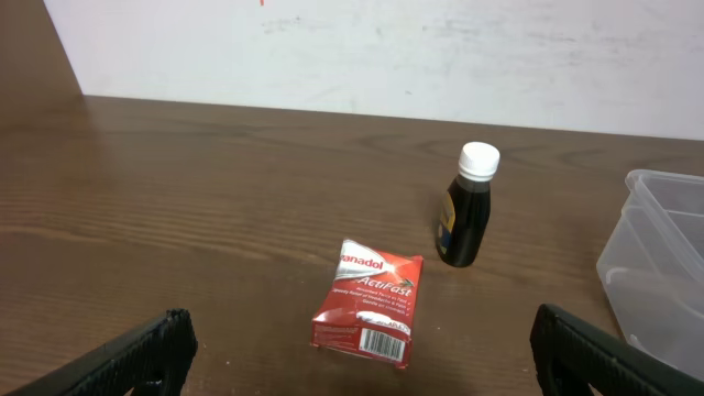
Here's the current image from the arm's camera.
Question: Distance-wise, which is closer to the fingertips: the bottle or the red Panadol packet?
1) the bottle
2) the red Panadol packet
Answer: 2)

